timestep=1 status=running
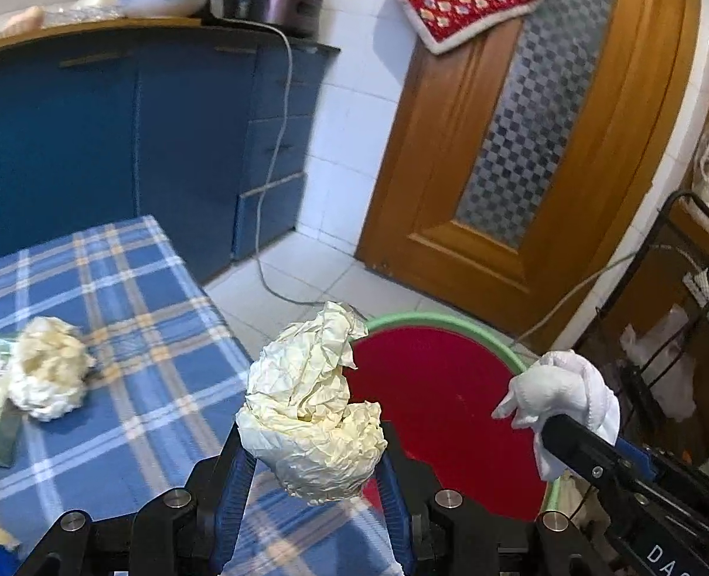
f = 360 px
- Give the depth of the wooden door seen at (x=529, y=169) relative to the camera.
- 1018 mm
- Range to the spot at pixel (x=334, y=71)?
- 1120 mm
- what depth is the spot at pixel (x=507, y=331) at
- 1291 mm
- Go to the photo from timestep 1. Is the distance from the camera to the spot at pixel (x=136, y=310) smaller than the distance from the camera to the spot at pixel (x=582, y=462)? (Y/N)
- N
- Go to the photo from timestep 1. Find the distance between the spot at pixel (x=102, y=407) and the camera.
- 174 mm
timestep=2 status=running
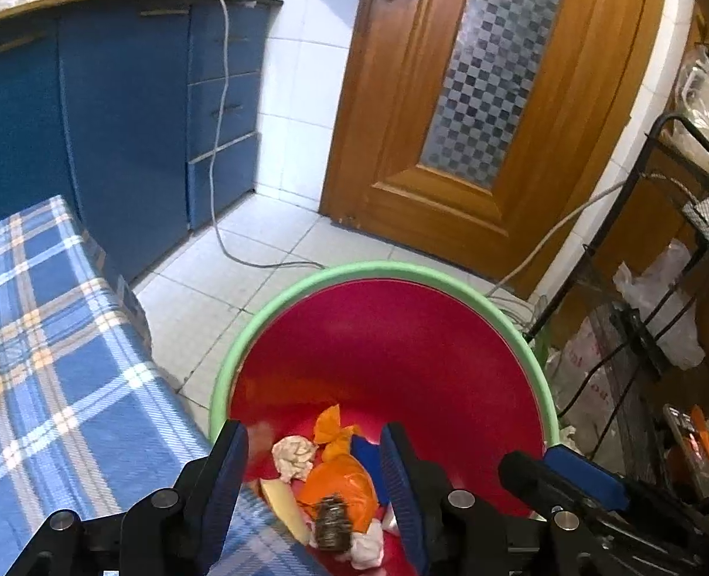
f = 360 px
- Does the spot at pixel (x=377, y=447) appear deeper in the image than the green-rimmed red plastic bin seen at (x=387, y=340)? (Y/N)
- Y
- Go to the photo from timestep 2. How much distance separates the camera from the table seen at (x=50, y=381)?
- 137 mm
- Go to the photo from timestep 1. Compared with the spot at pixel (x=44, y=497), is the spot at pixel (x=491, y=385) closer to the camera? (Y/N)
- N
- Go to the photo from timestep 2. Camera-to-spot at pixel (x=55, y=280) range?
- 188 mm
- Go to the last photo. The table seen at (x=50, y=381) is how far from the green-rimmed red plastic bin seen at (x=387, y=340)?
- 270 mm
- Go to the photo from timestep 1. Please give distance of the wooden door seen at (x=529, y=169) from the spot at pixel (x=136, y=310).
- 1137 mm
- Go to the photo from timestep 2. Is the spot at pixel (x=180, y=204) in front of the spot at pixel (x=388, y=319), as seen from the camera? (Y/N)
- N
